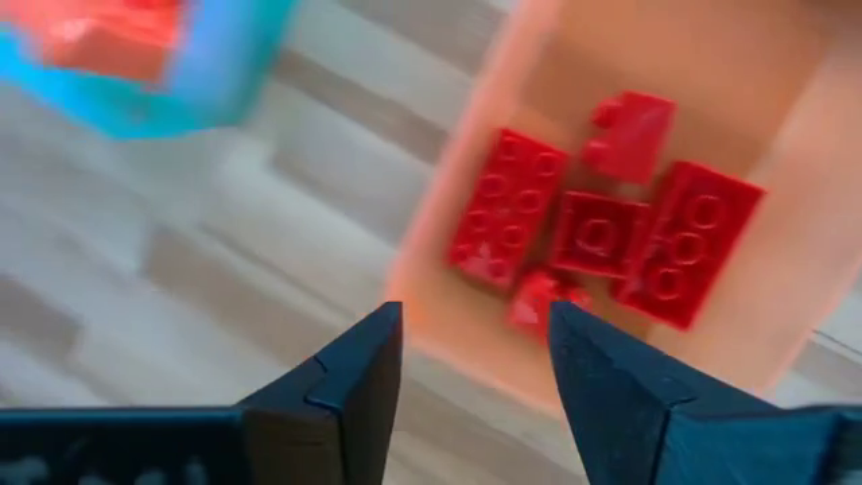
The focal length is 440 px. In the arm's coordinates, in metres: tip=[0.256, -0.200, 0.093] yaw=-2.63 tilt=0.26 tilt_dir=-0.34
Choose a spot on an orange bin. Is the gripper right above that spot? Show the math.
Orange bin: at (795, 121)
Where the gripper would land: (497, 258)
Offset right in the image ≈ 0.120 m
Offset up in the image ≈ 0.058 m
Image right, in the arm's axes = (cos(yaw), sin(yaw)) = (cos(-2.63), sin(-2.63)) = (-0.872, -0.490)
Image up, in the arm's axes = (-sin(yaw), cos(yaw)) = (0.490, -0.872)
Move = offset right · image right + offset up · image up = 0.120 · (-0.872, -0.490) + 0.058 · (0.490, -0.872) = (-0.076, -0.109) m
Goal = tip + move = (0.256, -0.200) + (-0.076, -0.109) = (0.180, -0.309) m
Length of the move = √((-0.076)² + (-0.109)²) = 0.133 m
Lined up (within 0.02 m)? 0.133 ≥ 0.02, so no
